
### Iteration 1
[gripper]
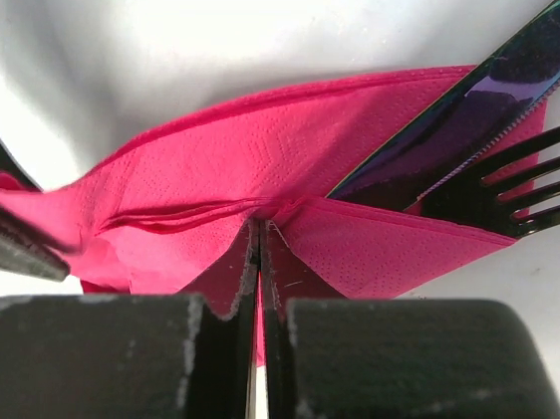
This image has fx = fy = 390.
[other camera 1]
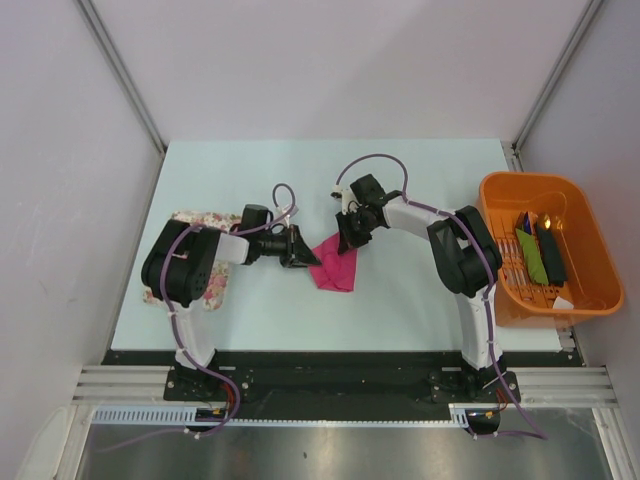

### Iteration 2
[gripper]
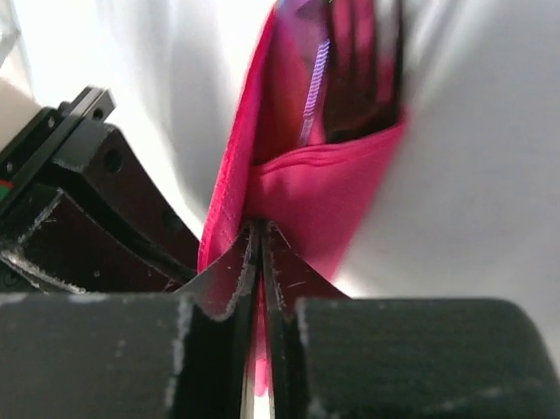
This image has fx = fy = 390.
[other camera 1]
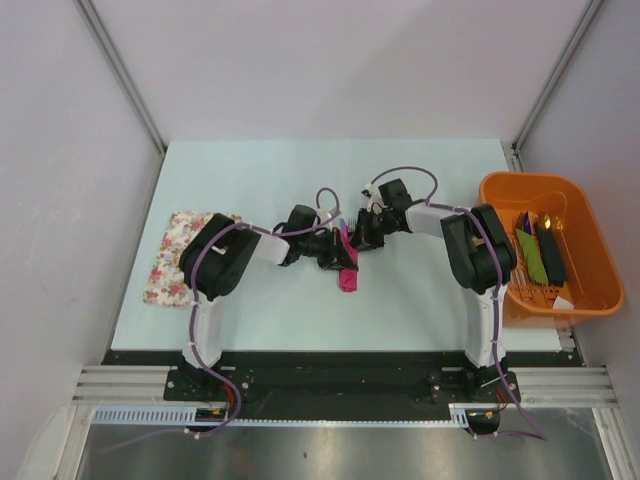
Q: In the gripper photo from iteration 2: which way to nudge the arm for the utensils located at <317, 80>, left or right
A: The utensils located at <317, 80>? right.
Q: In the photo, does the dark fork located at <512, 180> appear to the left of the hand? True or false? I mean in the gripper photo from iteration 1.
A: false
